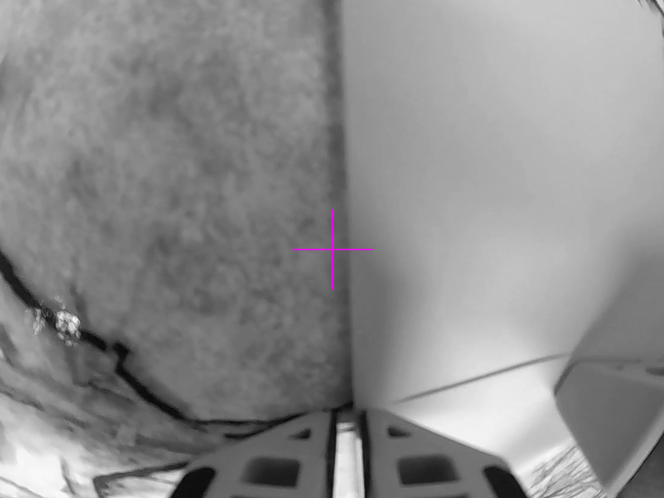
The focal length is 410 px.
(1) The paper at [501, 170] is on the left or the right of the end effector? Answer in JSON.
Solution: {"answer": "right"}
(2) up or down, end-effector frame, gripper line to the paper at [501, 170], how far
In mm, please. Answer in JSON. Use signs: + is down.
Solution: {"down_mm": -55}
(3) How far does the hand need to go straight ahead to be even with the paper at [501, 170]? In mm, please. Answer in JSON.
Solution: {"answer_mm": 16}
